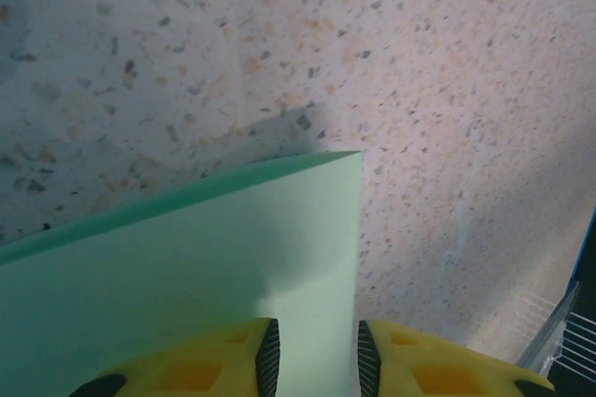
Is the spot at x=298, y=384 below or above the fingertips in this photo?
Below

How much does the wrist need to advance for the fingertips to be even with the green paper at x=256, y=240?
0.015 metres

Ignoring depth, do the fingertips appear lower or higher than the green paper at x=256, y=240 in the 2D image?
Lower

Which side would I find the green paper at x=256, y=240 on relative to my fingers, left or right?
Left

